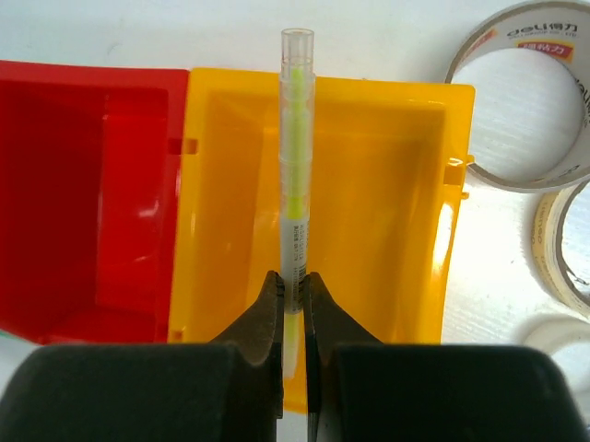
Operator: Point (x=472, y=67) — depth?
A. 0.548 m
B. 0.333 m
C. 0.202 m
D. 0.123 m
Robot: C. 0.202 m
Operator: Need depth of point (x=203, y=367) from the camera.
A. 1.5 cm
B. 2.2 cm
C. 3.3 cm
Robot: C. 3.3 cm
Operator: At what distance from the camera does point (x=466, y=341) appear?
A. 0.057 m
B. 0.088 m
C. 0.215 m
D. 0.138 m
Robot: C. 0.215 m
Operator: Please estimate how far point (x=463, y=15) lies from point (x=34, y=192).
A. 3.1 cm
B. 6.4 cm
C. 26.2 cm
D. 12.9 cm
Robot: C. 26.2 cm
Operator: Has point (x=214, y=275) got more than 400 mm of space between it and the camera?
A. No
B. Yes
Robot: A. No
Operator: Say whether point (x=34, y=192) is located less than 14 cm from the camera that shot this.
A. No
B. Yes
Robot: A. No
